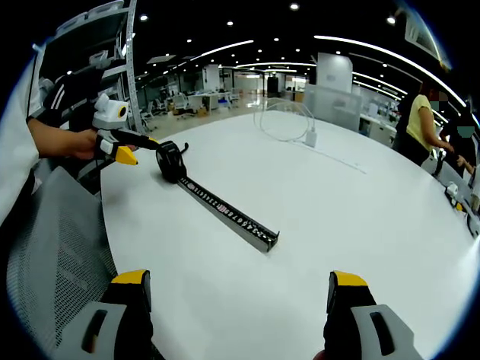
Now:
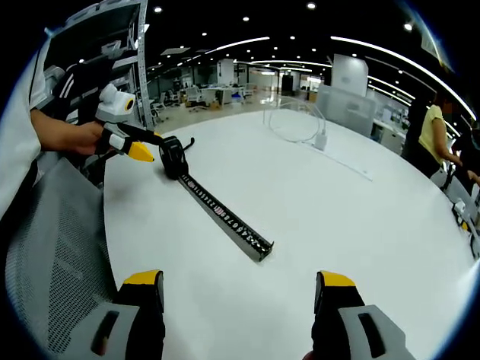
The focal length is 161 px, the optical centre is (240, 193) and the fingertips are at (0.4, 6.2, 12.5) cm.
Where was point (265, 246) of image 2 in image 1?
[271, 236]
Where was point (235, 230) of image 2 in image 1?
[240, 225]
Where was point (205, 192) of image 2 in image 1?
[206, 192]
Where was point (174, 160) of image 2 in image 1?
[172, 164]
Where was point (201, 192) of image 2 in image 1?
[202, 192]
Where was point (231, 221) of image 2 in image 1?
[235, 216]
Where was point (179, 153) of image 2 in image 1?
[177, 156]
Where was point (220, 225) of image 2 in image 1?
[224, 222]
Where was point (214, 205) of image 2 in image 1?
[216, 203]
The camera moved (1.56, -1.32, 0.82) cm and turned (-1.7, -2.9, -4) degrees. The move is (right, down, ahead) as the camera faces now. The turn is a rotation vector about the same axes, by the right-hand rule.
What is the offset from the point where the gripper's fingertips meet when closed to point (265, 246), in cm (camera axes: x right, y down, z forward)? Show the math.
Same point in image 1: (271, 236)
Lens distortion: small
With the camera's turn undone = (271, 236) rotated by (1.7, 2.9, 4) degrees = (276, 234)
Shift in y = 234 − 246 = -12 px
Pixels from centre = 234 − 193 = 41 px
Depth = (focal length × move down − pixels from centre × move ahead) / shift = (161 × (-1.32) − 41 × 0.82) / (-12) = (-212.52 − 33.62) / (-12) = -246.14 / (-12) = 20.5 cm
Right of the camera ≈ 3.3 cm
Down from the camera ≈ 7.1 cm
Offset = (right, down, depth) − fingertips = (3.3, 7.1, 20.5) − (0.4, 6.2, 12.5) = (2.9, 0.9, 8.0) cm
Is that point where the fingertips would close? no
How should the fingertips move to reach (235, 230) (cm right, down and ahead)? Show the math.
Same point in image 1: (240, 225)
Lens distortion: small
With the camera's turn undone = (240, 225) rotated by (1.7, 2.9, 4) degrees = (246, 220)
Shift in x = 246 − 235 = 11 px
Pixels from centre = 246 − 240 = 6 px
Depth = (focal length × move right − pixels from centre × move ahead) / shift = (161 × 1.56 − 6 × 0.82) / 11 = (251.16 − 4.92) / 11 = 246.24 / 11 = 22.4 cm
Right of the camera ≈ -0.7 cm
Down from the camera ≈ 5.3 cm
Offset = (right, down, depth) − fingertips = (-0.7, 5.3, 22.4) − (0.4, 6.2, 12.5) = (-1.1, -0.9, 9.9) cm
Is that point where the fingertips would close? no
